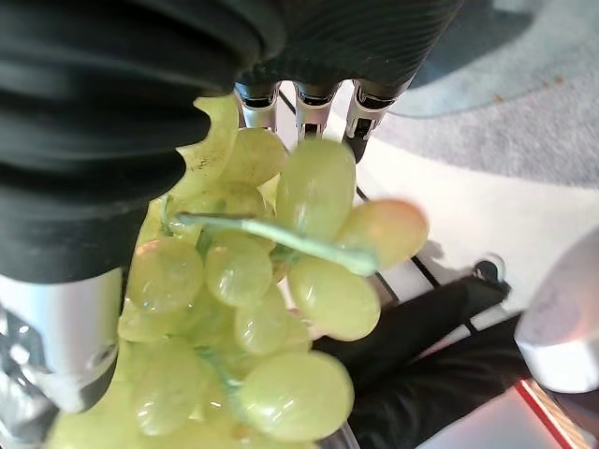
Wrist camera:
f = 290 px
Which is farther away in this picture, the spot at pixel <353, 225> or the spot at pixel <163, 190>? That's the spot at pixel <353, 225>.
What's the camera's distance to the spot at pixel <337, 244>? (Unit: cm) Roughly 9.5 cm from the viewpoint.
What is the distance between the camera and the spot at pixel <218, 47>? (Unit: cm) Around 5.6 cm.
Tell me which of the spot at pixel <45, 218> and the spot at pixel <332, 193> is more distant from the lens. It would be the spot at pixel <332, 193>.
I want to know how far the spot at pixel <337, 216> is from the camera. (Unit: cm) Roughly 9.5 cm.
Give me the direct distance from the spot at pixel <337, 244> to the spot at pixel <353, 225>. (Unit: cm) I'd say 0.8 cm.
